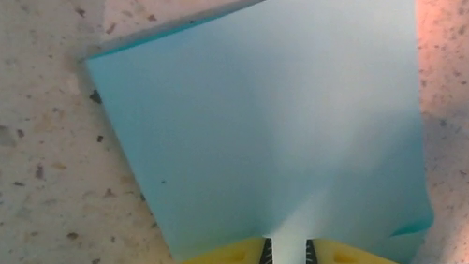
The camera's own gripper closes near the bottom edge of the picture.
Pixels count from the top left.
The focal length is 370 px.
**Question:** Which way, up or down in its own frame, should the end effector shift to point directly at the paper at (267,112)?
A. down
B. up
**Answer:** B. up

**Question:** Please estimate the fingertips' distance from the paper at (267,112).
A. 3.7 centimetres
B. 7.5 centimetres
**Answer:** A. 3.7 centimetres

